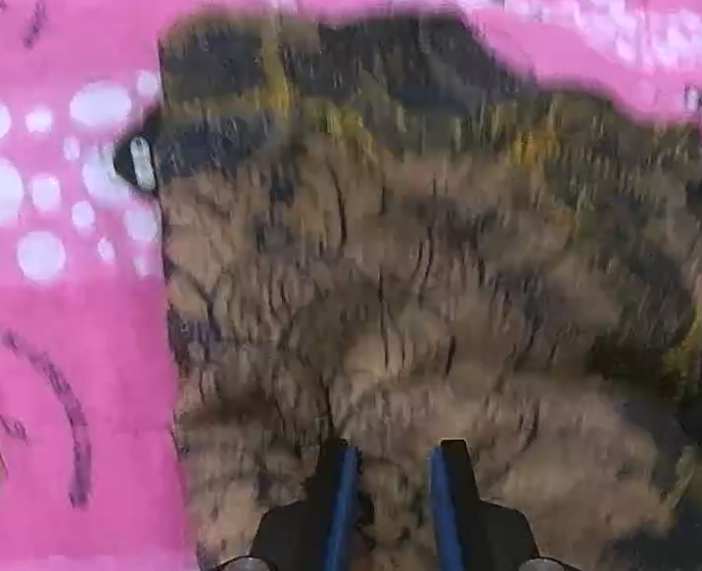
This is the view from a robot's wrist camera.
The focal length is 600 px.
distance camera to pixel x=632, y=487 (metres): 0.117
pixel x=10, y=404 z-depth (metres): 0.125
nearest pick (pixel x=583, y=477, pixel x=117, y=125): pixel x=583, y=477
